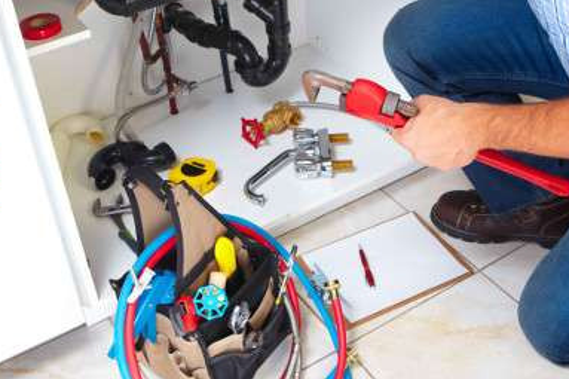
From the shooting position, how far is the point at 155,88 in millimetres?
1880

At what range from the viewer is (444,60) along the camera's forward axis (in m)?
1.41

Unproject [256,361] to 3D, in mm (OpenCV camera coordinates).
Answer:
(-43, 263, 1245)

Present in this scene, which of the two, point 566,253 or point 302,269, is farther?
point 302,269

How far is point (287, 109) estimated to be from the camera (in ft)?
5.80

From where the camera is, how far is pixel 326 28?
200 cm

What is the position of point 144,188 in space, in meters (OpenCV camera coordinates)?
(-0.21, 0.00, 1.22)

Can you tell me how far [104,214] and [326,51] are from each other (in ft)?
2.55

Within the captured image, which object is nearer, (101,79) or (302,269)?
(302,269)

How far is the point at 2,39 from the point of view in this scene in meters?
1.00

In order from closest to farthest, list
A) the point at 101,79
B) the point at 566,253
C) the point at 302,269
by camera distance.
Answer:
1. the point at 566,253
2. the point at 302,269
3. the point at 101,79

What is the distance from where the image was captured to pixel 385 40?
1507mm

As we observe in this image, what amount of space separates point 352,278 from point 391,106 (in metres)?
0.50

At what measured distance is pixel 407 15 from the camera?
148cm

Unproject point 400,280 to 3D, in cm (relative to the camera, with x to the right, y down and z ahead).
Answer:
(21, 17, 150)

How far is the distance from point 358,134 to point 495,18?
0.49 m

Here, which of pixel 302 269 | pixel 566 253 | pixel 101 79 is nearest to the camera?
pixel 566 253

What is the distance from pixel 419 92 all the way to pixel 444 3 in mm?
167

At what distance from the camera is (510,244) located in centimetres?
156

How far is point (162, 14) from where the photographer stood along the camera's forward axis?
5.40ft

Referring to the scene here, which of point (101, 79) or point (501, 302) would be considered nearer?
point (501, 302)

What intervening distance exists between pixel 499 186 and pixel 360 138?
1.33 ft

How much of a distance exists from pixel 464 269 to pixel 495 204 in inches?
5.4
